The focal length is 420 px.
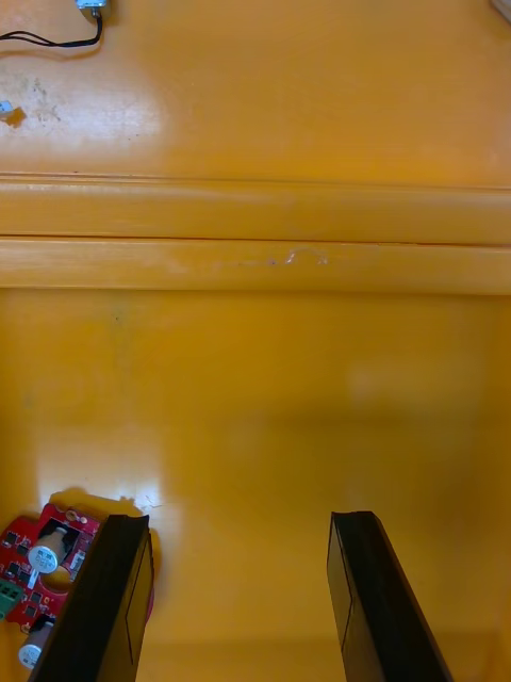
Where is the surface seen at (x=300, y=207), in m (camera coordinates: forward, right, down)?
(0.122, 0.016, -0.036)

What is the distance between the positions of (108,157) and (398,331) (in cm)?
15.3

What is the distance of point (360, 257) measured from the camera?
0.415 feet

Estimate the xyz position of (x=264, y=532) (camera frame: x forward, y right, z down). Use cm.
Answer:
(23.1, 1.1, 11.2)

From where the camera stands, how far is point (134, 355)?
7.80 inches

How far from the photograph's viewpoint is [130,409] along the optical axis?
0.206 m

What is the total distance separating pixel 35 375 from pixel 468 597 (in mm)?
281

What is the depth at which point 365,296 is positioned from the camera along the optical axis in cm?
19.6

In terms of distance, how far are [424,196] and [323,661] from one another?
28.5 centimetres

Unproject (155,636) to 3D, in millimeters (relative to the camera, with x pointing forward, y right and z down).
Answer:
(250, -54, 185)

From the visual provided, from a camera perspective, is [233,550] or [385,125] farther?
[233,550]

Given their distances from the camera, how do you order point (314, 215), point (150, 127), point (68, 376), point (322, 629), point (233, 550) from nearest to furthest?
point (314, 215) → point (150, 127) → point (68, 376) → point (233, 550) → point (322, 629)

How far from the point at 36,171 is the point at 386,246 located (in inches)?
5.73

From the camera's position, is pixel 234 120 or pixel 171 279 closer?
pixel 171 279

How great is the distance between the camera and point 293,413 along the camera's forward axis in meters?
0.211

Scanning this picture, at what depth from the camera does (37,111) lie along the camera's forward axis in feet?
0.551

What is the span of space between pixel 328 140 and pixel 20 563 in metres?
0.263

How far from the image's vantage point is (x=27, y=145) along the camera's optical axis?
17.2cm

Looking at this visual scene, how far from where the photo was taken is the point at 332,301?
0.642ft

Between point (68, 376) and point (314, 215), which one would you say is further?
point (68, 376)

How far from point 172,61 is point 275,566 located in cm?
25.7

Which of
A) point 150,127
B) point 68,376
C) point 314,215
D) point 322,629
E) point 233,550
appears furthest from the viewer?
point 322,629

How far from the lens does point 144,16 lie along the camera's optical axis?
16.0cm
